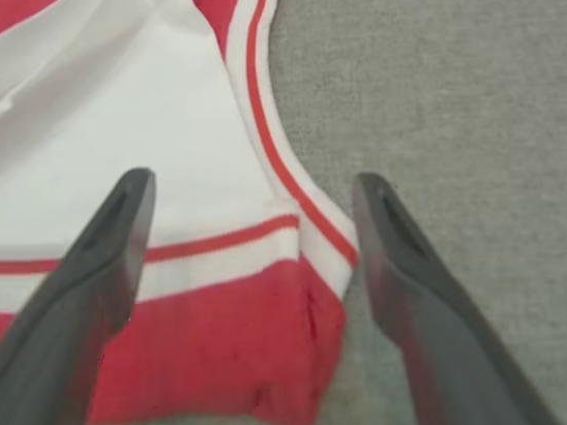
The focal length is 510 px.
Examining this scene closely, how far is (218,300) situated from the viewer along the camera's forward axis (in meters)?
0.129

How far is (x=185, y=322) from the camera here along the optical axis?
128 mm

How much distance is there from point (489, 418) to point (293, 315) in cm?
6.1

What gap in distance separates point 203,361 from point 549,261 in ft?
0.277

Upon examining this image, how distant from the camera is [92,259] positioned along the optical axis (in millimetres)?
82

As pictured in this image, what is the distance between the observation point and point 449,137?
0.142m

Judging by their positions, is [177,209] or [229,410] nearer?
[229,410]

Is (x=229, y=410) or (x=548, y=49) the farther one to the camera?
(x=548, y=49)

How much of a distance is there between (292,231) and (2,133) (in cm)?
9.8

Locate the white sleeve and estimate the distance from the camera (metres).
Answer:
(98, 133), 0.158 metres

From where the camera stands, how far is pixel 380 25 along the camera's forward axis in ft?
0.554

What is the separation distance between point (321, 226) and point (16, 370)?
0.085 metres

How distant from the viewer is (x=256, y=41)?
0.170 m

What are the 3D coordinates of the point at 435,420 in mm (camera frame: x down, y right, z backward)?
(27, 20, -71)

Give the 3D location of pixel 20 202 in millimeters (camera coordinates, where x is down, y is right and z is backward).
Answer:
(-3, -79, -148)

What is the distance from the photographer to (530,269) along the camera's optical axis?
4.81 inches

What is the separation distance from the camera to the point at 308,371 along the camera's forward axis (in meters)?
0.115

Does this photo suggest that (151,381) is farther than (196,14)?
No
